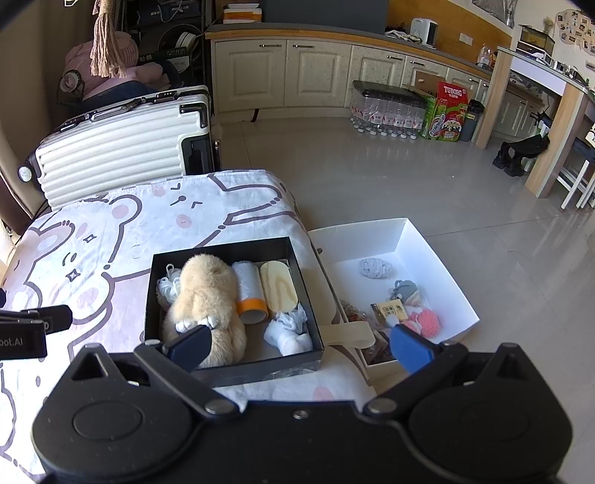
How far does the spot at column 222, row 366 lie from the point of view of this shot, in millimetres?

Its depth is about 261 millimetres.

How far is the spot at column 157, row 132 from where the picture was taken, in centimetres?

Roughly 47.3 centimetres from the viewpoint.

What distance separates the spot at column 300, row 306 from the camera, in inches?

About 13.0 inches.

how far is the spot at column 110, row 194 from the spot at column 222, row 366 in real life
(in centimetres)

It comes to 47.7 centimetres.

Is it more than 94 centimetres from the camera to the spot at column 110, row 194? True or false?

False

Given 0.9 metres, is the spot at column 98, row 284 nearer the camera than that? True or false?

True

